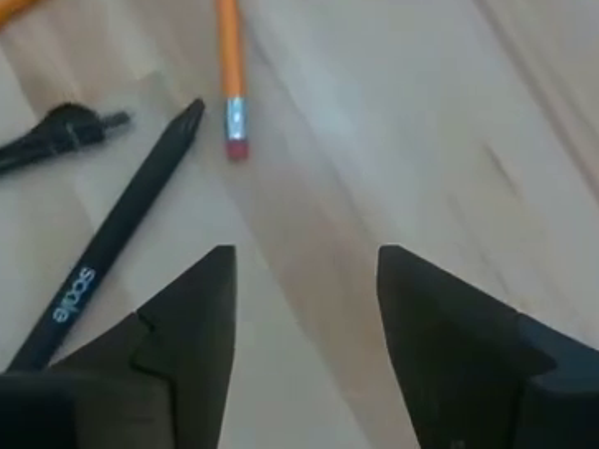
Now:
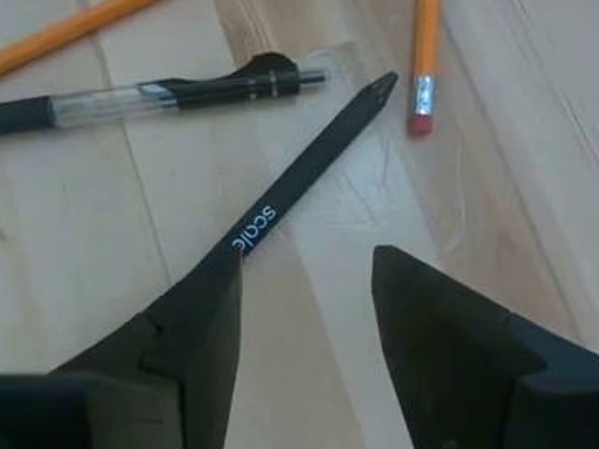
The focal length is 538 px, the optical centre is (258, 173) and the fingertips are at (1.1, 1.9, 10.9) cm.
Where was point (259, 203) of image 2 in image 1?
[79, 264]
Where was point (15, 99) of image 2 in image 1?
out of view
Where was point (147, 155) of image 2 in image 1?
out of view
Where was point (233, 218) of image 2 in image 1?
[54, 287]
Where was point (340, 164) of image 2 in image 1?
[161, 203]
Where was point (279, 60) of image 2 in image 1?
[76, 111]
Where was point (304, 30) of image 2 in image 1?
[103, 69]
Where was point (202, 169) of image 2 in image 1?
[17, 237]
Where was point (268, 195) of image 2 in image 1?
[88, 253]
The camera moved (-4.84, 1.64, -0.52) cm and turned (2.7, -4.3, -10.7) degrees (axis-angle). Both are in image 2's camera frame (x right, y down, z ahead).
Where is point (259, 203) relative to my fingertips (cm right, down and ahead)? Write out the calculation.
In image 1: (79, 264)
Lens distortion: small
Corrected for the turn = (79, 264) rotated by (-2.7, 4.3, 10.7) degrees = (106, 257)
Shift in x = 106 - 259 = -153 px
Pixels from centre = 106 - 258 = -152 px
Depth = (focal length × move right - pixels from centre × move ahead) / shift = (538 × (-4.84) - (-152) × (-0.52)) / (-153) = (-2603.92 - 79.04) / (-153) = -2682.96 / (-153) = 17.5 cm
Right of the camera = (x - centre x) × depth / focal length = (259 - 258) × 17.5 / 538 = 0.0 cm
Down from the camera = (y - centre y) × depth / focal length = (203 - 173) × 17.5 / 538 = 1.0 cm
From the fingertips = (right, down, depth) - fingertips = (0.0, 1.0, 17.5) - (1.1, 1.9, 10.9) = (-1.1, -0.9, 6.6) cm
Would closing now pinch that exact spot? no
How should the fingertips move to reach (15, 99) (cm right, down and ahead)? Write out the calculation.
In image 1: out of view, so can't triangulate
Depth by eye ≈ 17.9 cm
Right of the camera = (x - centre x) × depth / focal length = (15 - 258) × 17.9 / 538 = -8.1 cm
Down from the camera = (y - centre y) × depth / focal length = (99 - 173) × 17.9 / 538 = -2.5 cm
From the fingertips = (right, down, depth) - fingertips = (-8.1, -2.5, 17.9) - (1.1, 1.9, 10.9) = (-9.2, -4.4, 7.0) cm
Would closing now pinch that exact spot? no
